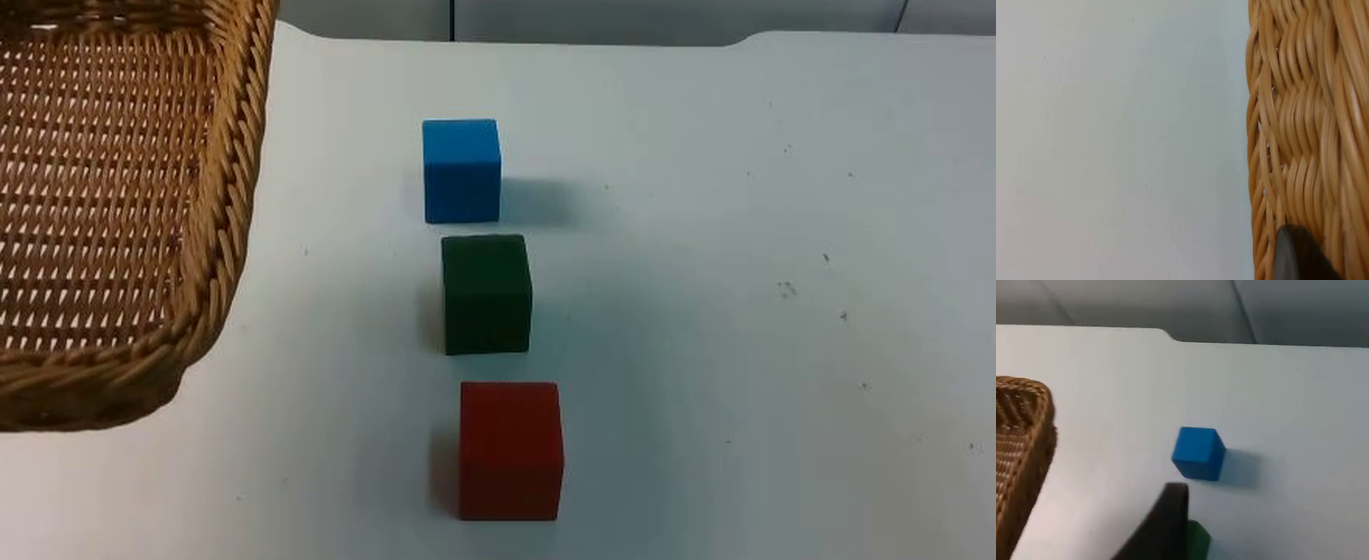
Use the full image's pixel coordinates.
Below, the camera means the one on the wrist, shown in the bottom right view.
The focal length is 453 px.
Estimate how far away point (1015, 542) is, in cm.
43.2
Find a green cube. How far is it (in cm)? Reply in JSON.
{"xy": [1200, 540], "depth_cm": 52.4}
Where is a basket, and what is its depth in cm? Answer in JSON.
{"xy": [1005, 449], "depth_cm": 51.9}
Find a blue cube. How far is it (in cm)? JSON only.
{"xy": [1198, 453], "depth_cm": 57.0}
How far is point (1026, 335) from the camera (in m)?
0.94
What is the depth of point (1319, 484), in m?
0.55
